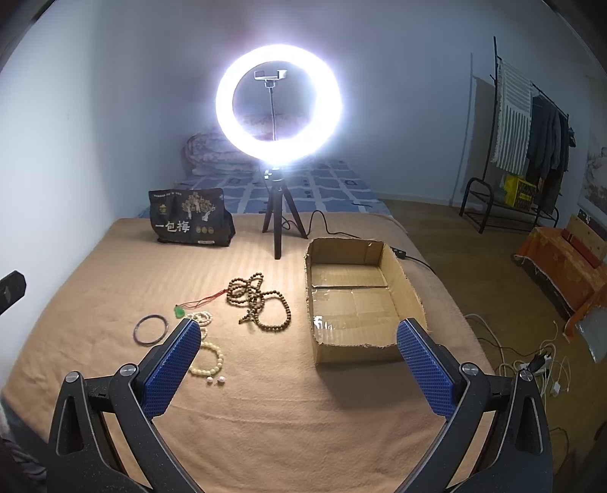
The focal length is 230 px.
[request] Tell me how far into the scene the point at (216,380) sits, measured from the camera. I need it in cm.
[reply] 27.7 centimeters
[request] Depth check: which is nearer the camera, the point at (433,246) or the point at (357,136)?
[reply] The point at (433,246)
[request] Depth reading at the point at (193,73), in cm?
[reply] 103.9 centimeters
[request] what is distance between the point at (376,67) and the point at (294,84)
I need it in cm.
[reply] 146.7 centimeters
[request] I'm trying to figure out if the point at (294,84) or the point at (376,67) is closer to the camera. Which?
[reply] The point at (294,84)
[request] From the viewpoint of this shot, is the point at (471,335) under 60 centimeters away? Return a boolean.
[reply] True
